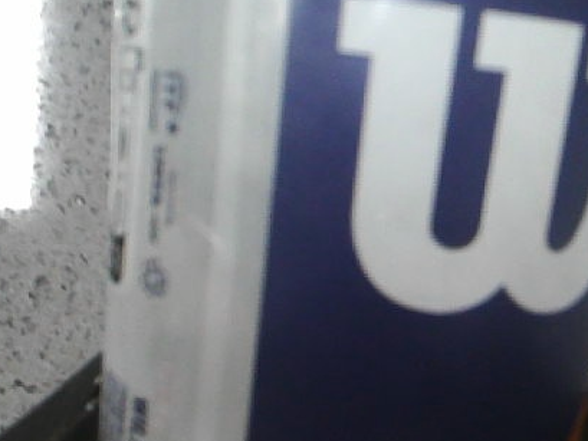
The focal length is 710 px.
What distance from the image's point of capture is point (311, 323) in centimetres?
6.6

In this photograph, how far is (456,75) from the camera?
64mm

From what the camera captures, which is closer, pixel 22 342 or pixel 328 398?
pixel 328 398

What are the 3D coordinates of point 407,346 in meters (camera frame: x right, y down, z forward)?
(0.011, 0.012, 0.068)

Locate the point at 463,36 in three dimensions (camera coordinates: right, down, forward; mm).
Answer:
(15, -17, 64)

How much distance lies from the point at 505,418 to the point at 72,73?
153 millimetres

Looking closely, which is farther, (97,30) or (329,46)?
(97,30)

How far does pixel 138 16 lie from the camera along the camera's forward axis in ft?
0.246

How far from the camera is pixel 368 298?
67mm

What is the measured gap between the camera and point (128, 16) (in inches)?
3.04

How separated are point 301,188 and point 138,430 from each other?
0.031 meters

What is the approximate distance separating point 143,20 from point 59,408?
44mm

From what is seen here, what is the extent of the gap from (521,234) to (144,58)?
0.042m

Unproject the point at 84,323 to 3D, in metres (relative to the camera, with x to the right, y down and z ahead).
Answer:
(-0.057, 0.028, 0.195)

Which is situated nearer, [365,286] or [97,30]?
[365,286]

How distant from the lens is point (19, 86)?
18.7 centimetres

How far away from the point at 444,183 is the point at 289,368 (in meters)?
0.023

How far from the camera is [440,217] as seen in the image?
67mm

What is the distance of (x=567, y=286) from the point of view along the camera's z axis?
74 millimetres

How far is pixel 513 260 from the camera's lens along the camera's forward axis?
0.070m
